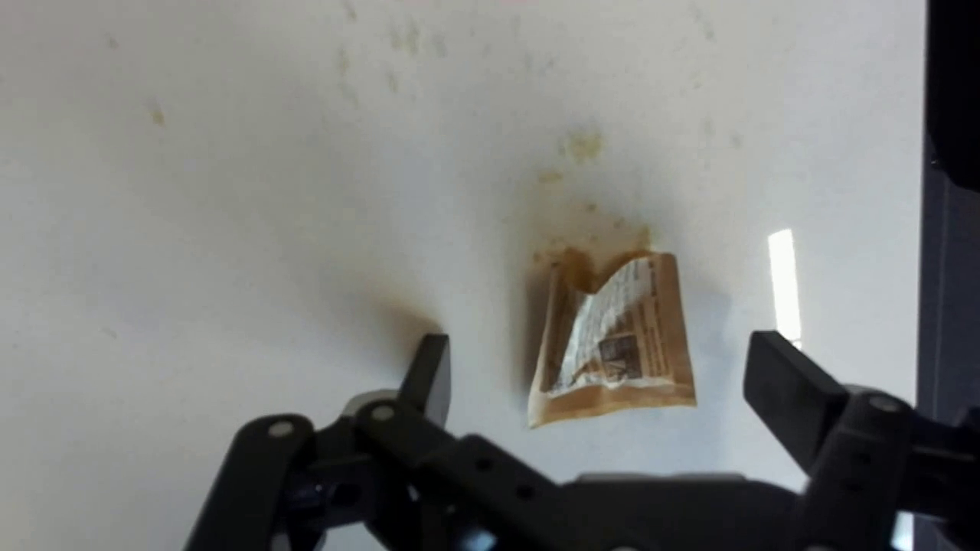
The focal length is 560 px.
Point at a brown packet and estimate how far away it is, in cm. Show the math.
Location: (614, 358)
Edges: (592, 263), (612, 410)
Size in the image = √((612 - 592)² + (410 - 263)²) = 148 px
True size ≈ 4.3 cm
Distance from the camera = focal length × true size / size in the image = 560 × 4.3 / 148 = 16.3 cm
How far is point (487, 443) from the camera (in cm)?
9.6
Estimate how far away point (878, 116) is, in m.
0.141
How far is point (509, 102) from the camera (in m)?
0.129
